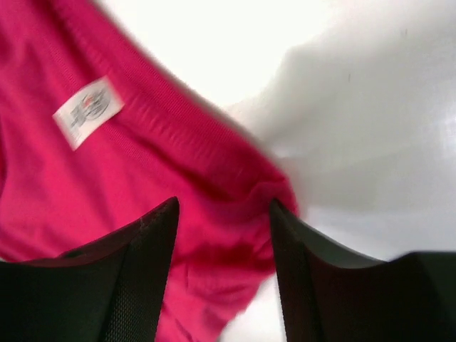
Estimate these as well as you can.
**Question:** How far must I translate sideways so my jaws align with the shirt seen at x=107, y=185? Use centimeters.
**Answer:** Roughly 8.3 cm left for the shirt seen at x=107, y=185.

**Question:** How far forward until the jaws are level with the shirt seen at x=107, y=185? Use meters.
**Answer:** Roughly 0.034 m.

